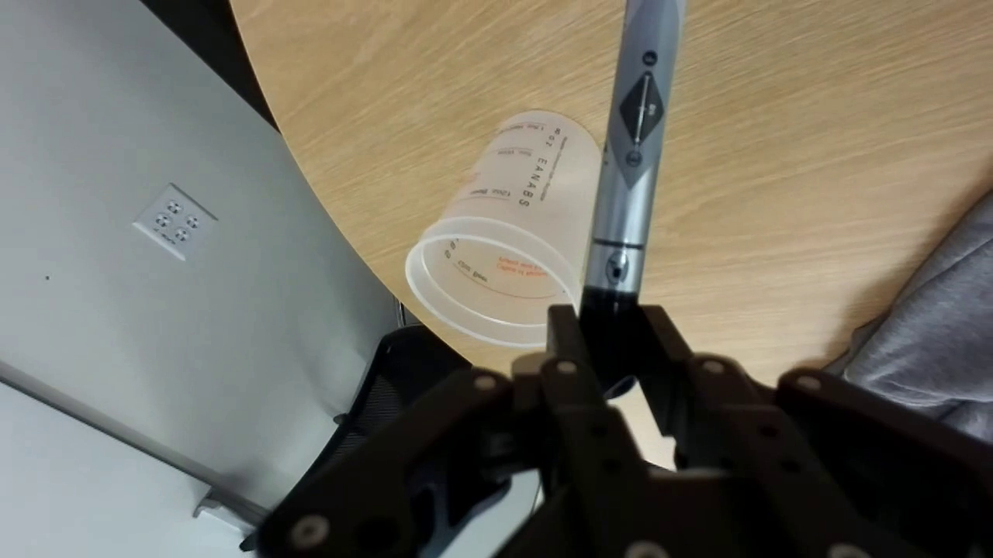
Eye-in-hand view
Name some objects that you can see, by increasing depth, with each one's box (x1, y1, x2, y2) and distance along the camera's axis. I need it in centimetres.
- translucent plastic cup: [406, 111, 600, 347]; 25.2 cm
- gray cloth: [825, 192, 993, 442]; 35.2 cm
- white electrical outlet: [133, 183, 216, 260]; 120.6 cm
- black mesh chair: [290, 324, 471, 494]; 137.3 cm

